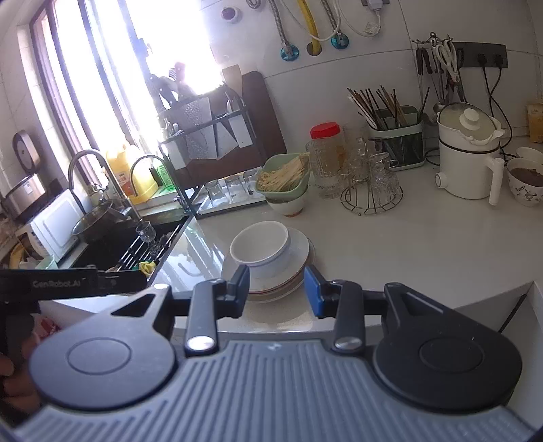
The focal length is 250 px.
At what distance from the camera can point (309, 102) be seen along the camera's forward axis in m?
0.72

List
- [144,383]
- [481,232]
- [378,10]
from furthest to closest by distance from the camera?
[378,10]
[481,232]
[144,383]

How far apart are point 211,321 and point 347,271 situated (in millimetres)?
427

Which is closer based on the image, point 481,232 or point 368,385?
point 368,385

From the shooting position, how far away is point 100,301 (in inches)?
22.64

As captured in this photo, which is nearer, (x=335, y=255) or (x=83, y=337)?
(x=83, y=337)

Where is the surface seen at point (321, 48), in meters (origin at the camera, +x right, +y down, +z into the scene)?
(0.140, -0.472, 0.624)

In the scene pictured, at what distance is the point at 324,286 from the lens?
9.6 centimetres

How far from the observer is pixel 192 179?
2.706 ft

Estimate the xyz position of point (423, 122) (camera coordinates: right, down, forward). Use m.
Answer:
(0.438, -0.254, 0.614)

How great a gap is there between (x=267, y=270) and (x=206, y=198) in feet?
1.70

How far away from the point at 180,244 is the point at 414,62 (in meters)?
0.92

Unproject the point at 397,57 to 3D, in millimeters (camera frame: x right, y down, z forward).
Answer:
(373, -457, 589)

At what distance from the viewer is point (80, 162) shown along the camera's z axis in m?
1.14

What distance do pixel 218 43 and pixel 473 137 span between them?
0.75 metres

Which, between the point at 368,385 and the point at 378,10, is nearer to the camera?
the point at 368,385

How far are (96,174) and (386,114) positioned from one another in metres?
1.50

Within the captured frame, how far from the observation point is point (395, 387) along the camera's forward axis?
37 mm

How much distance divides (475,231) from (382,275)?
0.24 m

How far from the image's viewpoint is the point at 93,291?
13.0 cm

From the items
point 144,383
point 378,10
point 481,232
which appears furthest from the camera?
point 378,10

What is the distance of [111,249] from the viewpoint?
1090 millimetres

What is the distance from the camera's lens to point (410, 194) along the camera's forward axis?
1.889 ft
